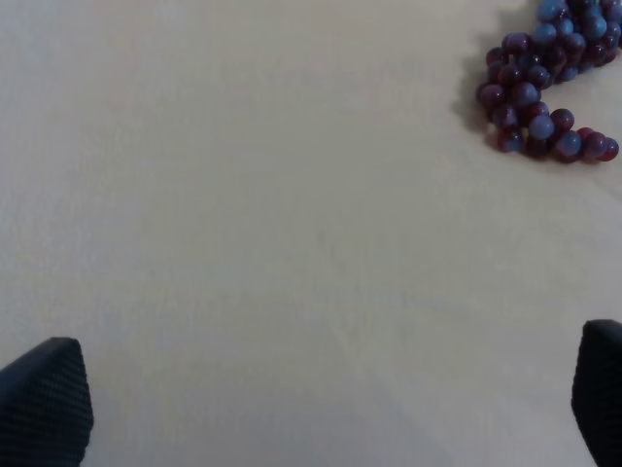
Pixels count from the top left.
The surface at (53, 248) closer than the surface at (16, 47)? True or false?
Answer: true
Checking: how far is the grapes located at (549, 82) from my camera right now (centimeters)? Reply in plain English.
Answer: In this image, the depth of the grapes located at (549, 82) is roughly 48.5 centimeters.
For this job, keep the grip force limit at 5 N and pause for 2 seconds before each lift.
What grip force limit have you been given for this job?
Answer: The grip force limit is 5 N.
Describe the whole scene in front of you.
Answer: A bunch of small, shiny, dark red and bluish-purple grapes lies on a plain, pale surface, near the top right and partly cut off by the edge of the view. Two dark, ridged gripper fingers show at the lower left and lower right. The rest of the surface is empty.
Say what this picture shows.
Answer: It shows a cluster of dark red and purple grapes on a pale, mostly bare surface, with two dark gripper fingers at the lower corners.
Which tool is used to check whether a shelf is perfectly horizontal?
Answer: A spirit level.
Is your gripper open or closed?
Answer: It's open.
